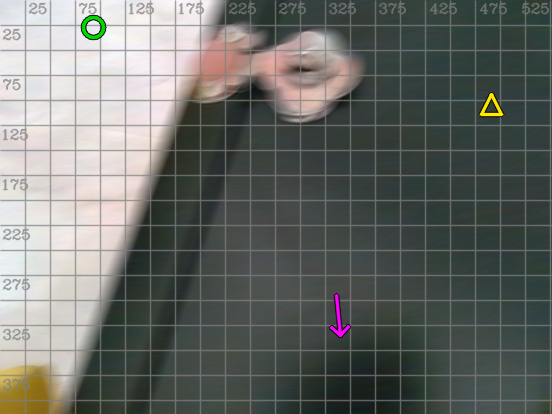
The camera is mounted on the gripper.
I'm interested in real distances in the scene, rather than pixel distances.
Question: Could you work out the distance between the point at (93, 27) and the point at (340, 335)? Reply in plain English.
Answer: They're about 39.0 centimeters apart.

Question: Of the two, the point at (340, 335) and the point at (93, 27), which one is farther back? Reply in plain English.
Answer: Probably the point at (93, 27).

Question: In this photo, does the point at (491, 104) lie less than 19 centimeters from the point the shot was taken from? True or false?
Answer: true

